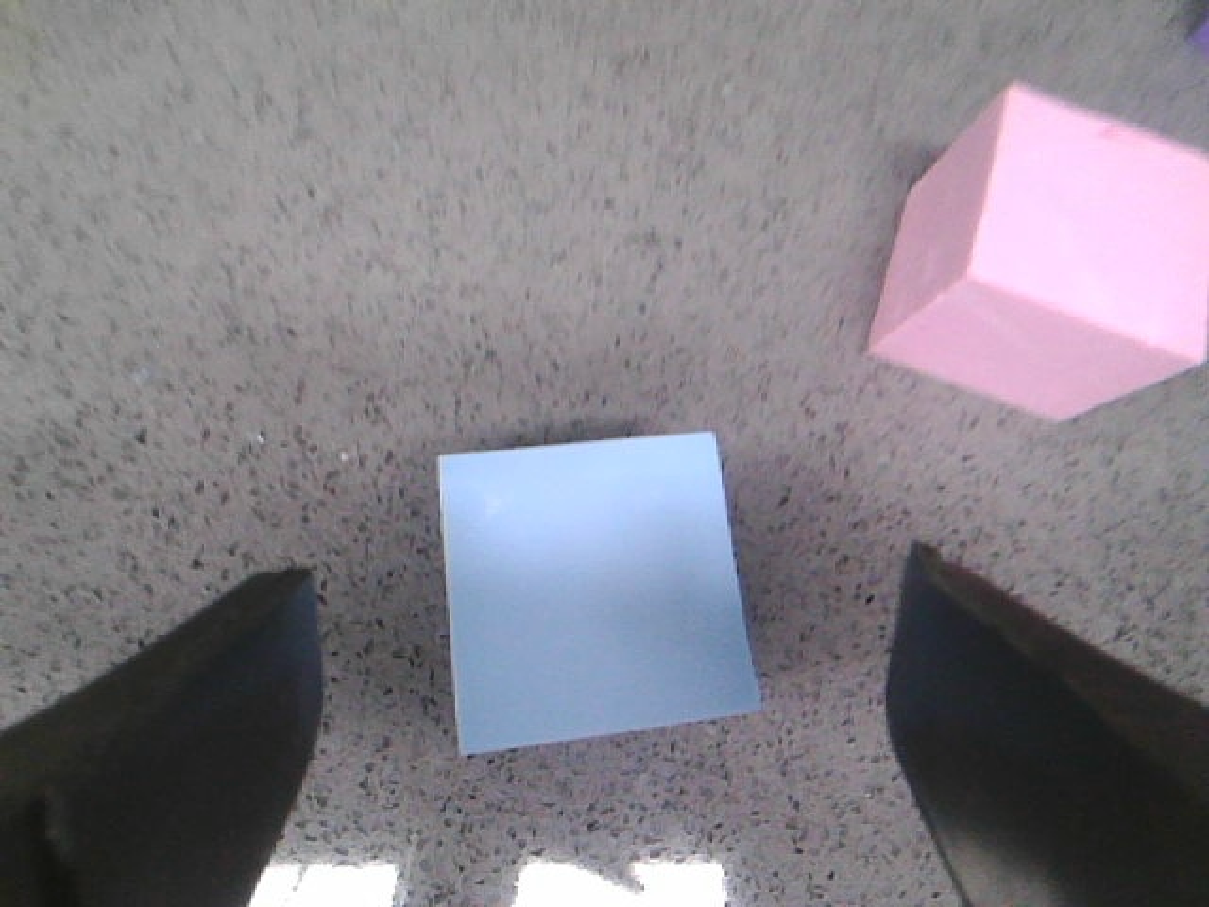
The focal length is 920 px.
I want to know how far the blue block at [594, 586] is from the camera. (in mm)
192 mm
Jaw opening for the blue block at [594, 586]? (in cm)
6.0 cm
